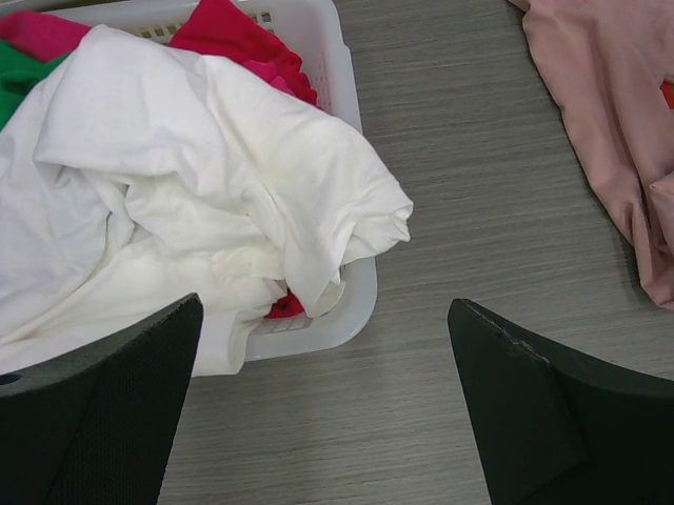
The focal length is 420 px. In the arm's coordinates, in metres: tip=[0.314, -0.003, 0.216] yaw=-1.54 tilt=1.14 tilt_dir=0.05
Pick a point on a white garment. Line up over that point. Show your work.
White garment: at (164, 178)
Spot straight below the gripper: (338, 328)
Offset right in the image ~ -0.094 m
Offset up in the image ~ 0.080 m
Image right, in the arm's axes = (cos(yaw), sin(yaw)) = (cos(-1.54), sin(-1.54)) = (0.031, -1.000)
Image up, in the arm's axes = (-sin(yaw), cos(yaw)) = (1.000, 0.031)
Move = offset right * image right + offset up * image up = -0.094 * (0.031, -1.000) + 0.080 * (1.000, 0.031) = (0.077, 0.096) m
Goal = tip + move = (0.314, -0.003) + (0.077, 0.096) = (0.391, 0.093) m
Distance to move = sqrt(0.077**2 + 0.096**2) = 0.123 m
Lined up to begin with (within 0.02 m)? 0.123 >= 0.02, so no
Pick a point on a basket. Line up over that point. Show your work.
Basket: at (305, 23)
Spot straight below the gripper: (338, 328)
Offset right in the image ~ -0.022 m
Offset up in the image ~ 0.226 m
Image right, in the arm's axes = (cos(yaw), sin(yaw)) = (cos(-1.54), sin(-1.54)) = (0.031, -1.000)
Image up, in the arm's axes = (-sin(yaw), cos(yaw)) = (1.000, 0.031)
Move = offset right * image right + offset up * image up = -0.022 * (0.031, -1.000) + 0.226 * (1.000, 0.031) = (0.225, 0.029) m
Goal = tip + move = (0.314, -0.003) + (0.225, 0.029) = (0.539, 0.026) m
Distance to move = sqrt(0.225**2 + 0.029**2) = 0.227 m
Lined up to begin with (within 0.02 m)? 0.227 >= 0.02, so no
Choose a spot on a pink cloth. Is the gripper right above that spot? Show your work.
Pink cloth: at (602, 53)
Spot straight below the gripper: (338, 328)
Offset right in the image ~ 0.239 m
Offset up in the image ~ 0.251 m
Image right, in the arm's axes = (cos(yaw), sin(yaw)) = (cos(-1.54), sin(-1.54)) = (0.031, -1.000)
Image up, in the arm's axes = (-sin(yaw), cos(yaw)) = (1.000, 0.031)
Move = offset right * image right + offset up * image up = 0.239 * (0.031, -1.000) + 0.251 * (1.000, 0.031) = (0.258, -0.231) m
Goal = tip + move = (0.314, -0.003) + (0.258, -0.231) = (0.572, -0.234) m
Distance to move = sqrt(0.258**2 + (-0.231)**2) = 0.346 m
Lined up (within 0.02 m)? 0.346 >= 0.02, so no
